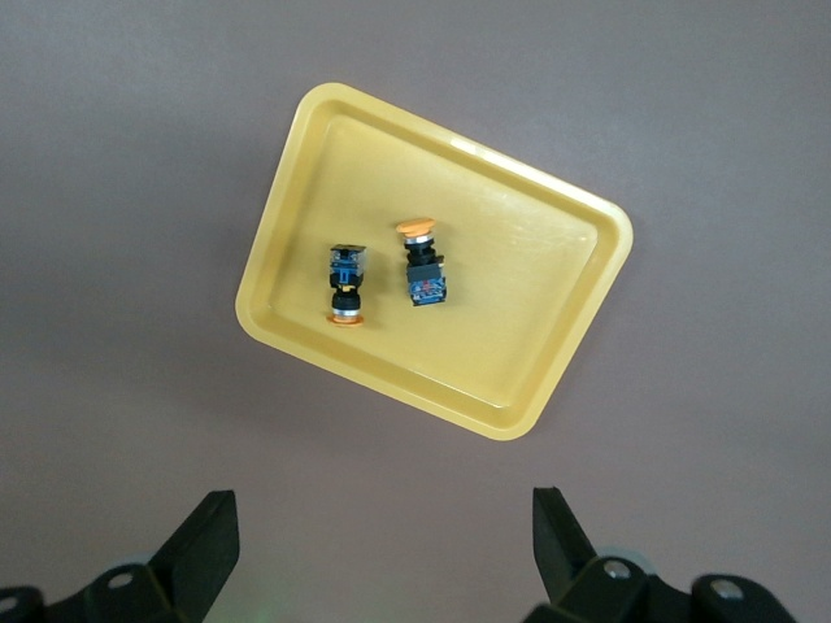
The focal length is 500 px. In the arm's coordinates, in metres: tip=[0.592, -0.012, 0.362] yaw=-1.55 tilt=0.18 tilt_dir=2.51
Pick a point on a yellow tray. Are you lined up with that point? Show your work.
Yellow tray: at (520, 299)
Going straight down, the gripper lands at: (441, 287)
Gap right in the image ~ 0.078 m
Gap up in the image ~ -0.018 m
Image right, in the arm's axes = (cos(yaw), sin(yaw)) = (cos(-1.55), sin(-1.55)) = (0.021, -1.000)
Image up, in the arm's axes = (-sin(yaw), cos(yaw)) = (1.000, 0.021)
Move = gap right * image right + gap up * image up = 0.078 * (0.021, -1.000) + (-0.018) * (1.000, 0.021) = (-0.016, -0.078) m
Goal = tip + move = (0.592, -0.012) + (-0.016, -0.078) = (0.576, -0.090) m
Distance to move = sqrt((-0.016)**2 + (-0.078)**2) = 0.080 m
Lined up (within 0.02 m)? 0.080 >= 0.02, so no
